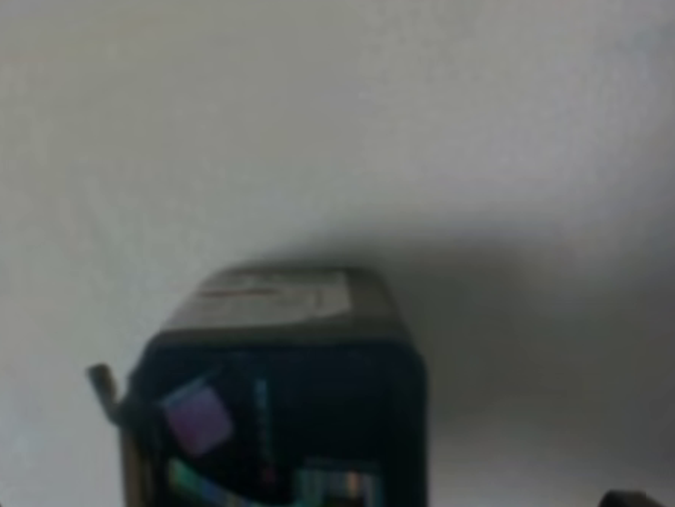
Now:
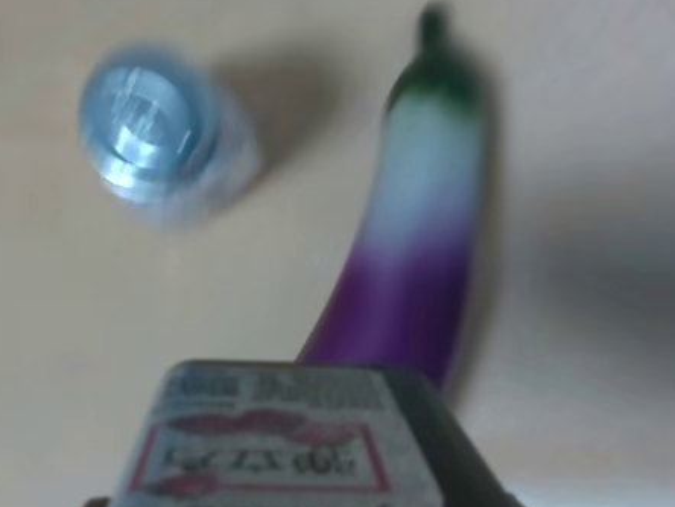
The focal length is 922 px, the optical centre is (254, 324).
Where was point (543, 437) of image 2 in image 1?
out of view
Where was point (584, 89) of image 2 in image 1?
out of view
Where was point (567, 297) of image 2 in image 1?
out of view
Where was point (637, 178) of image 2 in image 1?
out of view
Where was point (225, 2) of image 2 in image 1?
out of view
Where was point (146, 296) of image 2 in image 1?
out of view
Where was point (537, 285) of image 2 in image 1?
out of view
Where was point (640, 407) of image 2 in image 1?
out of view
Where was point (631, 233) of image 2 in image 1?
out of view
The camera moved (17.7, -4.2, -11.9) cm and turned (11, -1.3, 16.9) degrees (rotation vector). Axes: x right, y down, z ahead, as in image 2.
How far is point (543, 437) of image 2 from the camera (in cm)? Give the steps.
Same point in image 1: out of view, so can't triangulate
Estimated depth ~ 28.1 cm
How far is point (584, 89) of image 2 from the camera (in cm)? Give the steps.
Same point in image 1: out of view, so can't triangulate
Estimated depth ~ 28.7 cm
